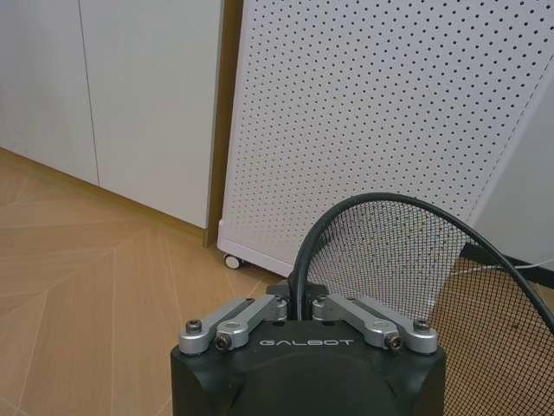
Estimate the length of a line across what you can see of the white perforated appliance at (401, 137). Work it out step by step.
Physical span ≈ 56.1 cm
Edges: (231, 137), (520, 137)
Apparent span = 520 - 231 = 289 px
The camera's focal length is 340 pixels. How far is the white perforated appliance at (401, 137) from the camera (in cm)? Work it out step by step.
Distance = focal length × physical span / apparent span = 340 × 56.1 / 289 = 66.0 cm
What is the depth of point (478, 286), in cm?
108.5
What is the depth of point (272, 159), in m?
0.766
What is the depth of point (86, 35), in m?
0.855
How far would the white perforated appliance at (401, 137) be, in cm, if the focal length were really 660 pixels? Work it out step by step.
Distance = focal length × physical span / apparent span = 660 × 56.1 / 289 = 128.1 cm
